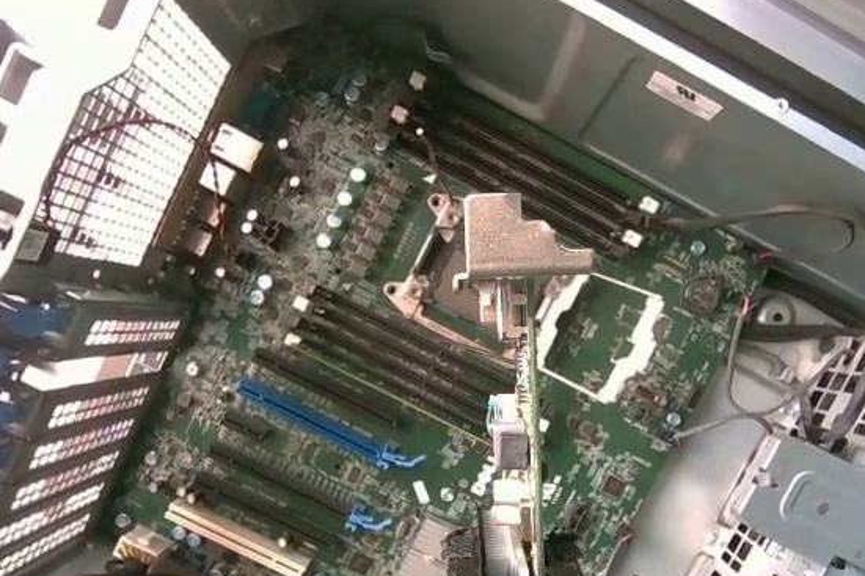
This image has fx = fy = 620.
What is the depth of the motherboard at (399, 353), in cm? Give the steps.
Physical size ≈ 29.4 cm
Opposite edges: (195, 274), (667, 458)
Apparent size = √((667 − 195)² + (458 − 274)²) = 507 px
Depth = focal length × physical size / apparent size = 620 × 29.4 / 507 = 36.0 cm
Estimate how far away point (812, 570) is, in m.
0.302
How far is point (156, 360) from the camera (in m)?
0.336
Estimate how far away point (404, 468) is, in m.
0.363
